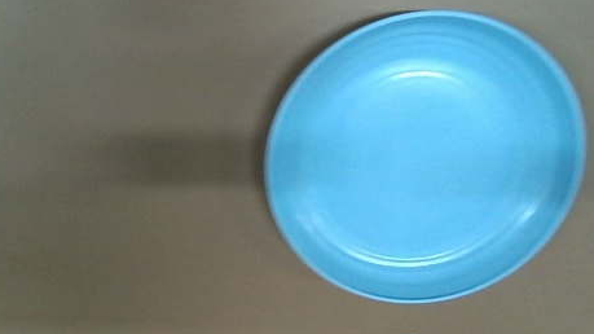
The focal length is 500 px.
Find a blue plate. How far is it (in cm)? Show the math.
Pixel: (425, 153)
Edges: (265, 178), (585, 135)
Span in the image = sqrt((585 - 265)**2 + (178 - 135)**2) = 323 px
Actual span ~ 19.7 cm
Distance = focal length * actual span / span in the image = 500 * 19.7 / 323 = 30.5 cm
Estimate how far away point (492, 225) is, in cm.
34.5
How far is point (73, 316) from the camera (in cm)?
39.3
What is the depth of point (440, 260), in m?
0.35
